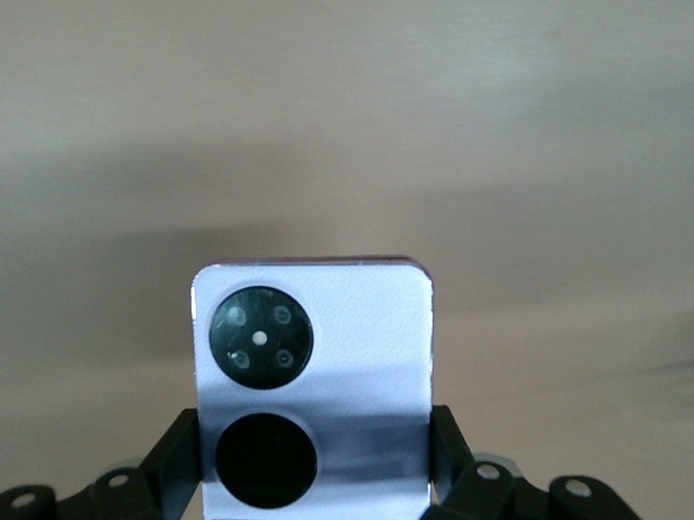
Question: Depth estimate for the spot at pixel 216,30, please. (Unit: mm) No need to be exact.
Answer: 253

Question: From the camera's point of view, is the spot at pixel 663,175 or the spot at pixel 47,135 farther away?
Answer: spot at pixel 663,175

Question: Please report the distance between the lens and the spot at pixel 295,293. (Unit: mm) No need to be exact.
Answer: 137

